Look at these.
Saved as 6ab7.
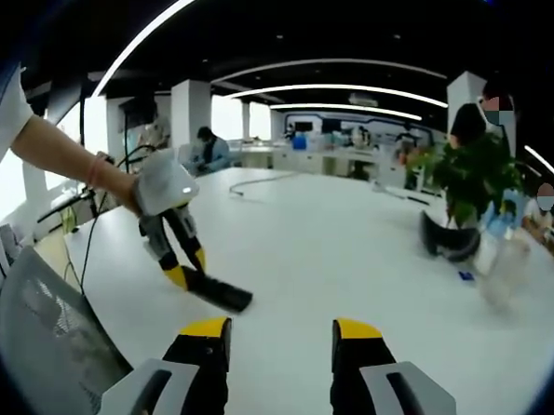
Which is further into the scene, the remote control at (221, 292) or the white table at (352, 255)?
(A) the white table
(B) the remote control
A
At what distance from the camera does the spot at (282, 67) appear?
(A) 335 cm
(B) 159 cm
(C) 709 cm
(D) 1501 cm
A
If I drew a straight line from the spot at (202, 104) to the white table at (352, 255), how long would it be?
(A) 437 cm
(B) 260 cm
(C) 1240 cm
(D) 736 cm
A
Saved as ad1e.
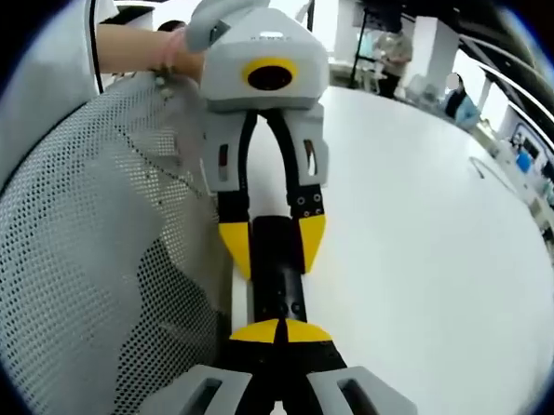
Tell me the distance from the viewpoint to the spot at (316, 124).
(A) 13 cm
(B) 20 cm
A
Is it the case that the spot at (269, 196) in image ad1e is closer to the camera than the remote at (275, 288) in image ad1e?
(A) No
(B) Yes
A
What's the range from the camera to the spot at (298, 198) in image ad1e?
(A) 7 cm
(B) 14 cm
B
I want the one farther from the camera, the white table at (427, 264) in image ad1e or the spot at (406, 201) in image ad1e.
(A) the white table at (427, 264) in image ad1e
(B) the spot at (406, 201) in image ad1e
B
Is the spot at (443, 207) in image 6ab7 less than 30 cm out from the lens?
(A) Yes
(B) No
B
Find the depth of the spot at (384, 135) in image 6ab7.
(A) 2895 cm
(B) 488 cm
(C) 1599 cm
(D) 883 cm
B
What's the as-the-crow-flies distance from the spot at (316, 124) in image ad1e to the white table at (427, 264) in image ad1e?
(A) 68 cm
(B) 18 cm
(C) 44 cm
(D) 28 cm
B
